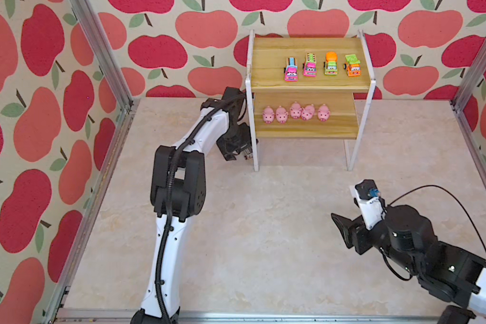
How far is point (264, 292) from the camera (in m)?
0.834
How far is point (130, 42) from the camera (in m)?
1.087
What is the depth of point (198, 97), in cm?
125.7
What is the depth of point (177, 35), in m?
1.082
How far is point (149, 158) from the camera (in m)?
1.087
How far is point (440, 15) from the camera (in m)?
1.038
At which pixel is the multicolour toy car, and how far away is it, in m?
(352, 65), 0.808 m
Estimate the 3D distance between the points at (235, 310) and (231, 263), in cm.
11.3
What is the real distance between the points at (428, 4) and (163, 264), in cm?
96.3
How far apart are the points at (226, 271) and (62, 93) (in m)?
0.624
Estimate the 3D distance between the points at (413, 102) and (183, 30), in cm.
81.4
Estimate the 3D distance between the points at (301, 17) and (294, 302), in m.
0.772
